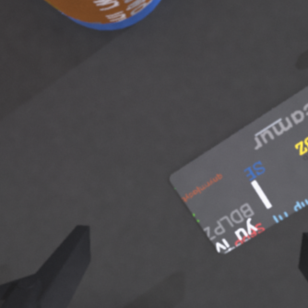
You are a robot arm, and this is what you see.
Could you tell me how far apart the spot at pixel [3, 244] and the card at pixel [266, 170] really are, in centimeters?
The Euclidean distance from the spot at pixel [3, 244] to the card at pixel [266, 170] measures 15 centimeters.
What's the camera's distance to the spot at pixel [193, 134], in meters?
The range from the camera to the spot at pixel [193, 134] is 0.17 meters.
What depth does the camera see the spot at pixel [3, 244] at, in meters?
In camera coordinates, the spot at pixel [3, 244] has a depth of 0.19 meters.
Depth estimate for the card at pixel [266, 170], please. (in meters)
Measured from the camera, the card at pixel [266, 170] is 0.17 meters away.
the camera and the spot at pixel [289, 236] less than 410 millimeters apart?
yes
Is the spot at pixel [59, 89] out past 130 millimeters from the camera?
yes
